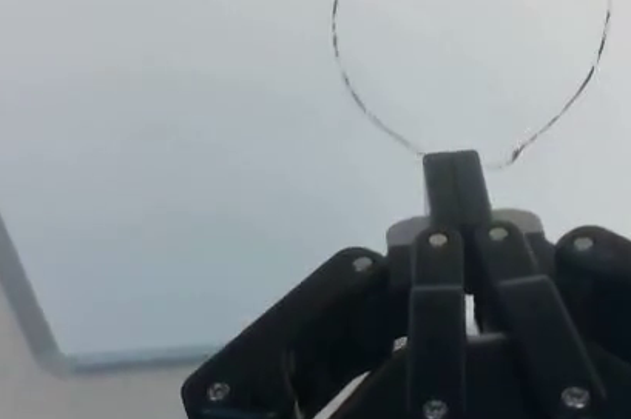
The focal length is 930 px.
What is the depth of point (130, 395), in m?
0.643
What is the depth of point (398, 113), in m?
0.497
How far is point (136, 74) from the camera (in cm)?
49.3
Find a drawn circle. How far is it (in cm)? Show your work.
Position in the image: (471, 51)
Edges: (335, 56), (600, 56)
Apparent span = 600 - 335 = 265 px
Real span ≈ 13.3 cm
Depth = focal length · real span / apparent span = 930 · 13.3 / 265 = 46.7 cm
